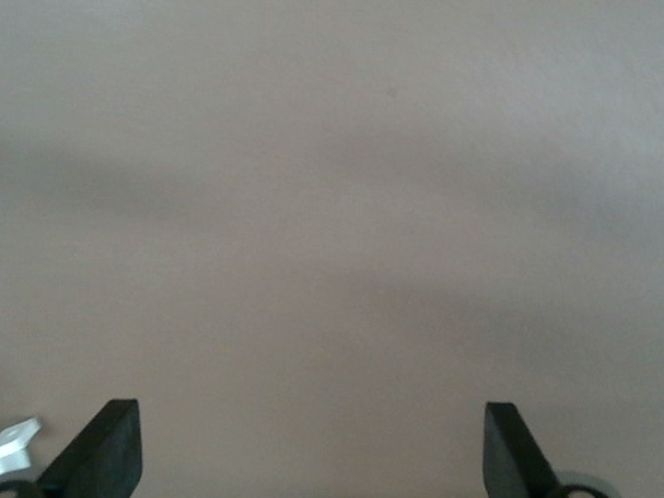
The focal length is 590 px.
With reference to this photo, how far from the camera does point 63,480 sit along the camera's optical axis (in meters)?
0.119

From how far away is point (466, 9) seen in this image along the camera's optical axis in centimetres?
31.6

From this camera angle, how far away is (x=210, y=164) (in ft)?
1.109

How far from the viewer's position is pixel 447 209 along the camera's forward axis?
1.158 ft

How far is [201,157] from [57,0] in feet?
0.364

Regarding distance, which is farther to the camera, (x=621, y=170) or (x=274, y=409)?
(x=274, y=409)

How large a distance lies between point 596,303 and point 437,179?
0.451 ft

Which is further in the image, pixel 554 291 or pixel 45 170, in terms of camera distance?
pixel 554 291

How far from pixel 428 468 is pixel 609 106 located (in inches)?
10.52

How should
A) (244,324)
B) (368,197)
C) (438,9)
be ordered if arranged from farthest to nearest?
(244,324) → (368,197) → (438,9)

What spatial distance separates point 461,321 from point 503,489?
0.248 metres

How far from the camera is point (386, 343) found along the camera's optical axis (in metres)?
0.380

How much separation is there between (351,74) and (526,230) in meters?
0.145

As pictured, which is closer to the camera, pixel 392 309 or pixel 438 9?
pixel 438 9

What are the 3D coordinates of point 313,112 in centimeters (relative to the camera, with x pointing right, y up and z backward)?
(-1.0, 7.9, -33.1)

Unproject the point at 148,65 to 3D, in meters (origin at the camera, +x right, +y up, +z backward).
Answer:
(-0.101, 0.102, -0.319)

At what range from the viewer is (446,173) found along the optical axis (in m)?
0.346

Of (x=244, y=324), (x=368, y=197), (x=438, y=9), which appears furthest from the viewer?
(x=244, y=324)

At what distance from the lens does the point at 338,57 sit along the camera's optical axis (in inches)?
12.67

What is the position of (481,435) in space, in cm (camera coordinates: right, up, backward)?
(10.3, -12.8, -40.5)

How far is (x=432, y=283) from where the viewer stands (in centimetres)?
36.8

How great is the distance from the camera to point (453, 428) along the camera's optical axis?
0.402 meters
